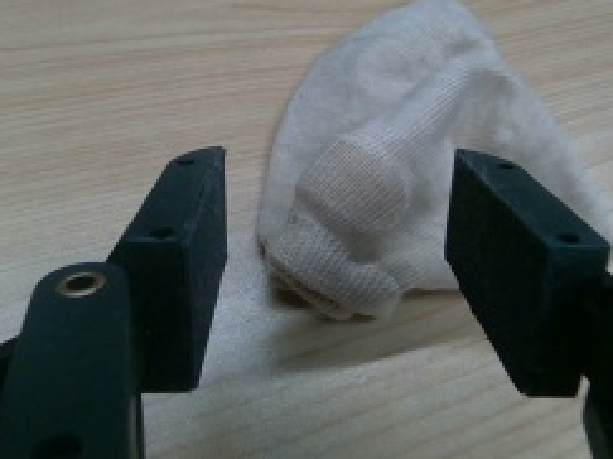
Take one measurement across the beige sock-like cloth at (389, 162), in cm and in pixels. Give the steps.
Physical size: about 7.9 cm
Opposite edges: (260, 209), (545, 106)
Apparent size = sqrt((545 - 260)^2 + (209 - 106)^2) = 303 px
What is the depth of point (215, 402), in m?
0.124
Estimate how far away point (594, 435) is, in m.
0.068
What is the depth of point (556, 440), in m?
0.124
